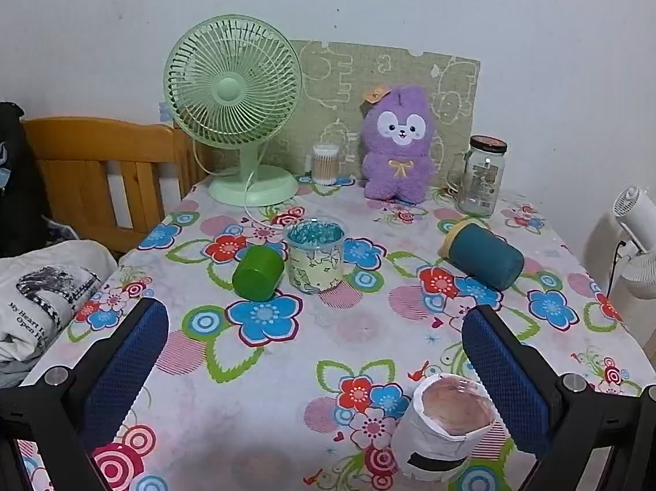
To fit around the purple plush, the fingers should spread 126 millimetres.
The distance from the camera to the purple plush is 634 millimetres.
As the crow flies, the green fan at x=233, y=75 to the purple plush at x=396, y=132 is 313 millimetres.
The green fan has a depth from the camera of 488 millimetres.
